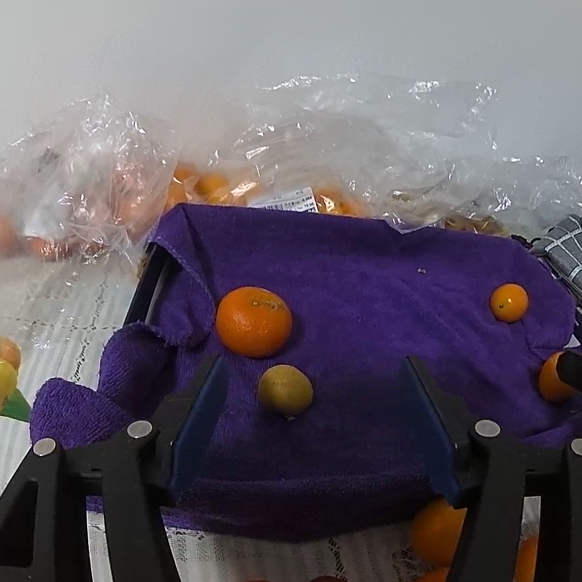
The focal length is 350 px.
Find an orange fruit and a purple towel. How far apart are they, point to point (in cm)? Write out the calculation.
Orange fruit: at (255, 322), depth ≈ 17.3 cm
Purple towel: at (370, 294), depth ≈ 25.2 cm
Gap across the image ≈ 7.2 cm
Depth gap = 25.2 - 17.3 = 7.9 cm
Straight-line distance = √(gap across the image² + depth gap²) = √(7.2² + 7.9²) = 10.7 cm
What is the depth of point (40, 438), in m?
0.089
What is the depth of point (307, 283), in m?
0.250
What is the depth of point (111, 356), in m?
0.128
